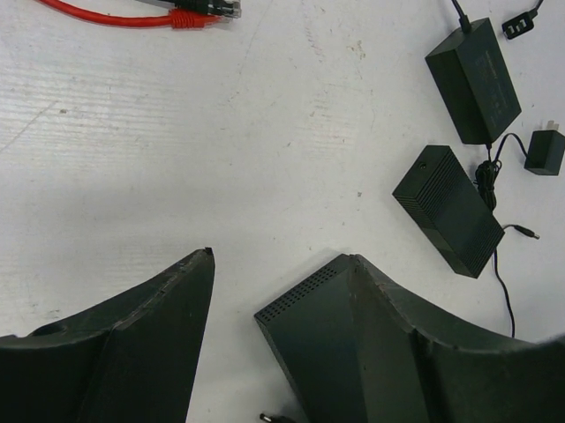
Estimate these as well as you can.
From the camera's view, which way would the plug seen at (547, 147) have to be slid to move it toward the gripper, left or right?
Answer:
left
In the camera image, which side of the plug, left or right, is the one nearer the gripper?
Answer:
left
